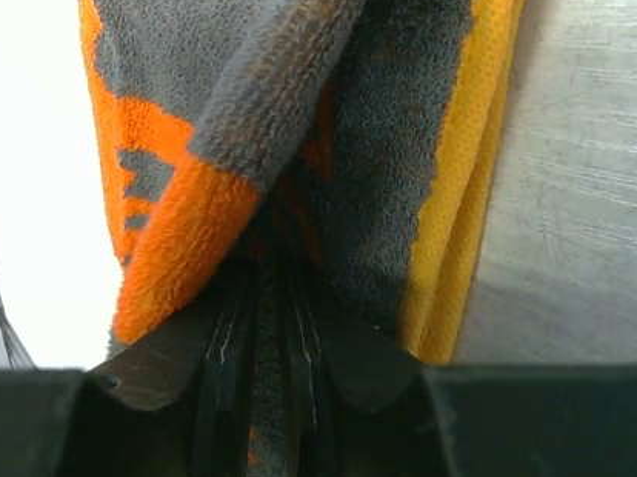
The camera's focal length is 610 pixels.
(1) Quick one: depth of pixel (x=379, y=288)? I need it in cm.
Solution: 11.6 cm
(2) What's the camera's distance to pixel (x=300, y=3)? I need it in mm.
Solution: 88 mm
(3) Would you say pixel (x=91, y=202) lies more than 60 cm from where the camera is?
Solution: no
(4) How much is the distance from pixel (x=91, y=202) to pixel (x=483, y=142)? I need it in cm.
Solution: 22.8 cm
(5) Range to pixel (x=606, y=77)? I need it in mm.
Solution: 81 mm
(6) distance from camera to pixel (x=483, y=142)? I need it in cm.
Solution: 9.6 cm
